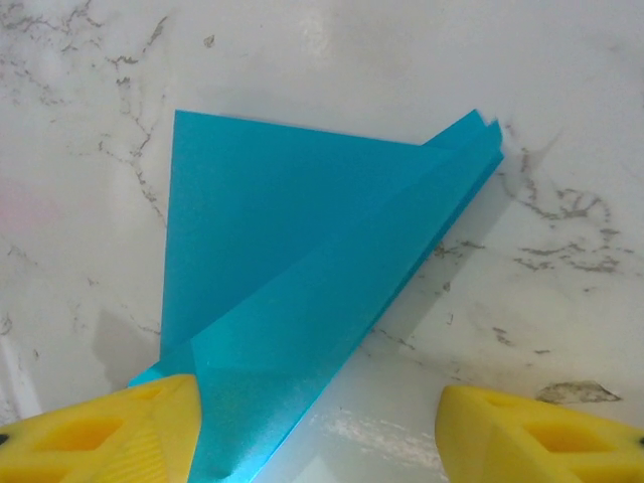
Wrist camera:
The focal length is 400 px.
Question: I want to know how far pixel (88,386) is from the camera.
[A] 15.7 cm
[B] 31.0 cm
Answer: [A] 15.7 cm

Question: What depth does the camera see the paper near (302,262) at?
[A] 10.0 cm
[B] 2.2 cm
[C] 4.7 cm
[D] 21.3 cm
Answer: [A] 10.0 cm

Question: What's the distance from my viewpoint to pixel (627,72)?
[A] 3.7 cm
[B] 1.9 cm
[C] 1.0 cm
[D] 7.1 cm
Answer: [D] 7.1 cm

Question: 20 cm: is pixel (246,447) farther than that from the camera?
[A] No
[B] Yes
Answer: [A] No

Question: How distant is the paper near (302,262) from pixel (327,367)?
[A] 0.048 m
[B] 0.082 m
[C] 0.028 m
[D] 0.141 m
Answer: [C] 0.028 m

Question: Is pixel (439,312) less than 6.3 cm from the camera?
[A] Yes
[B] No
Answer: [B] No

